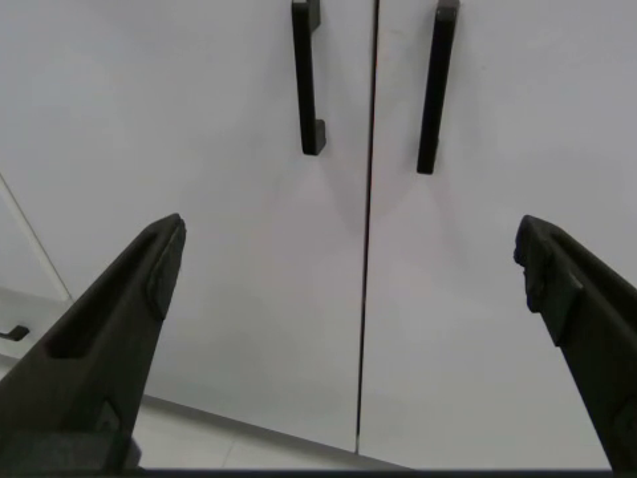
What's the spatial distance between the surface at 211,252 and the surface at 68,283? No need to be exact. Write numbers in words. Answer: Twenty-six centimetres.
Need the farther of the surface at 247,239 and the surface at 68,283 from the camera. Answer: The surface at 68,283.
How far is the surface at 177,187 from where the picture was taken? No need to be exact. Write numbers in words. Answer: Thirty-nine centimetres.
